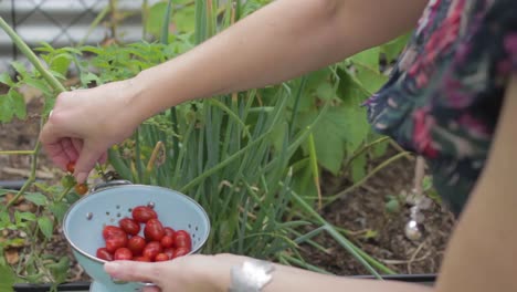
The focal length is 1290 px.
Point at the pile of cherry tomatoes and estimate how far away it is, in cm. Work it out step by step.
Position in the image: (144, 244)
Edge pixels: (104, 239), (190, 239)
Size in pixels = 190 − 104 = 86 px
Actual size ≈ 9.5 cm
Depth = focal length × actual size ÷ size in pixels = 1290 × 9.5 ÷ 86 = 142.5 cm
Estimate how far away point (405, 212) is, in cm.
200.4
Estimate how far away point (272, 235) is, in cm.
166.0
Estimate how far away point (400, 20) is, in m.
1.34
